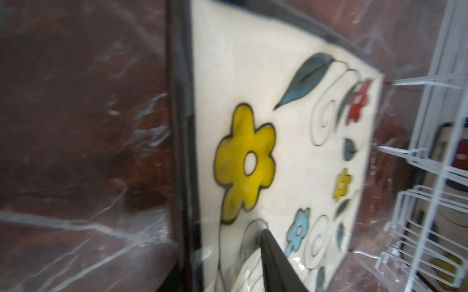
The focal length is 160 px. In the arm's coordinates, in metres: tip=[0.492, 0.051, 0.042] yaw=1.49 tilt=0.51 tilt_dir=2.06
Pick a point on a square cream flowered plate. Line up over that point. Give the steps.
Square cream flowered plate: pixel (291, 151)
Where the gripper would land: (213, 210)
Gap right in the picture: about 0.052 m
Gap up in the picture: about 0.041 m
Picture right, in the arm's axes = (cos(yaw), sin(yaw)) = (cos(1.49), sin(1.49)) = (0.081, 0.997)
Picture up, in the arm's axes = (-sin(yaw), cos(yaw)) = (-0.997, 0.081)
Move = gap right * picture right + gap up * picture up = 0.052 * (0.081, 0.997) + 0.041 * (-0.997, 0.081) = (-0.037, 0.055) m
Target = tip + move = (0.492, 0.051) + (-0.037, 0.055) = (0.455, 0.106) m
Distance to move = sqrt((-0.037)^2 + 0.055^2) = 0.066 m
Lined up to begin with (within 0.02 m)? 0.066 >= 0.02, so no
